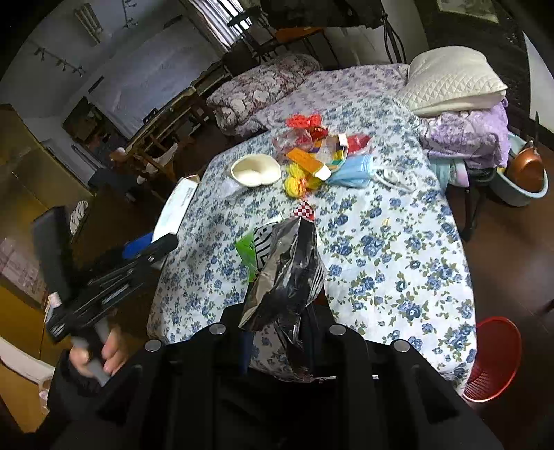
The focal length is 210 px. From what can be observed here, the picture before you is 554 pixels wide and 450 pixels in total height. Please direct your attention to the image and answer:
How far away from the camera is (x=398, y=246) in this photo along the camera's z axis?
192 mm

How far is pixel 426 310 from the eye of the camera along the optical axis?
0.148 metres

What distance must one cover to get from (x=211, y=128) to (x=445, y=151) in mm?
2904

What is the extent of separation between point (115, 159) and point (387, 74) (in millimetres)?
1810

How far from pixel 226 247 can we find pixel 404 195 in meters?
0.264

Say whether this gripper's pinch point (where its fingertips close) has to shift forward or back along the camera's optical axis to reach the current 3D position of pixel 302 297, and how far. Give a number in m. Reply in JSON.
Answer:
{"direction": "back", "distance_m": 0.038}

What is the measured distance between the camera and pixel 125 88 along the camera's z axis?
1.897m

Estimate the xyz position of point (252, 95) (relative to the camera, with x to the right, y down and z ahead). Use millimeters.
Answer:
(-159, -876, 1111)

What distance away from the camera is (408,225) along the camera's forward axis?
0.648 ft

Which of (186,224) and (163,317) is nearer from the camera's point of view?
(163,317)

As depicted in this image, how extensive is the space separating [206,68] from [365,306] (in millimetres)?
3657

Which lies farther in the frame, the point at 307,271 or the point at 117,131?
the point at 117,131

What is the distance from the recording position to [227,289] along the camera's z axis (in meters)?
0.279

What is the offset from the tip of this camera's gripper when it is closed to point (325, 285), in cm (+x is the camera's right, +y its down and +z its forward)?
(4.9, 1.5, 8.5)

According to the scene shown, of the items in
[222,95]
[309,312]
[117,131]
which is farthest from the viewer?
[117,131]

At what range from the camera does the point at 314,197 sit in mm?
288

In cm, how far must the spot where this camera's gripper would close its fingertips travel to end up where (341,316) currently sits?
9.3

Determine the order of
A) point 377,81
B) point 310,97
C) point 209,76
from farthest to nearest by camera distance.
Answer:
point 209,76
point 310,97
point 377,81

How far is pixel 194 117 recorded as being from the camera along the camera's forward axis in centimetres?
290.4

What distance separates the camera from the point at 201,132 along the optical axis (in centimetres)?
282.4

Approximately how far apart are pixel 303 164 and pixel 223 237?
0.174m

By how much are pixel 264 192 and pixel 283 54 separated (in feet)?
5.337

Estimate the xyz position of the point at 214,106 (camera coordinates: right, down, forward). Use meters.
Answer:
(-0.446, -0.913, 1.257)

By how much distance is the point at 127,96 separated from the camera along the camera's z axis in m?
1.982

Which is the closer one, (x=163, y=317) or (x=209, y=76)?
(x=163, y=317)

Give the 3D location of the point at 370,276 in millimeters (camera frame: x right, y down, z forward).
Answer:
(91, 39, 195)

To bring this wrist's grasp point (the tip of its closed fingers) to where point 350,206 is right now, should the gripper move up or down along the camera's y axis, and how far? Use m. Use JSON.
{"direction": "up", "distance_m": 0.073}
